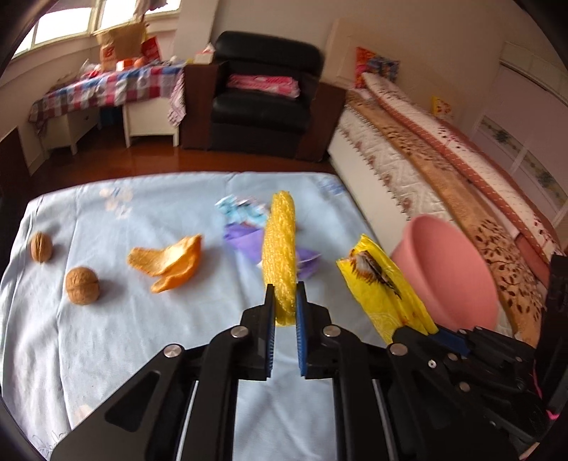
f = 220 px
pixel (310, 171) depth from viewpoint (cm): 131.1
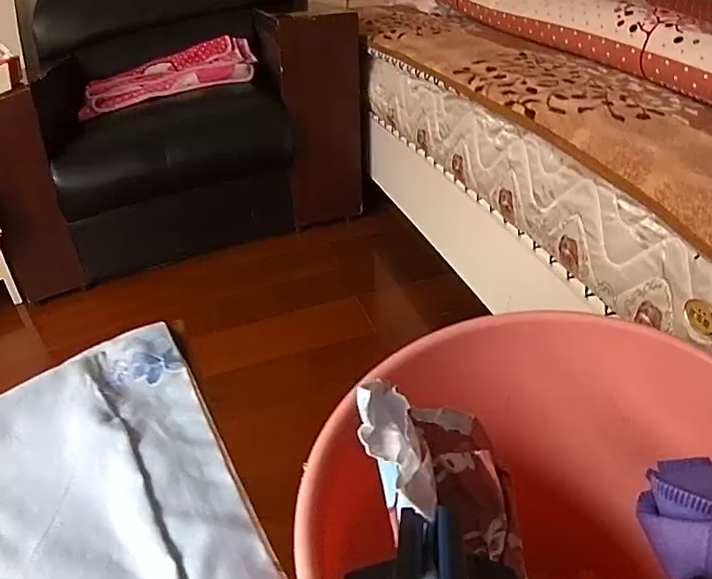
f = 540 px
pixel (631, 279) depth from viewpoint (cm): 56.2
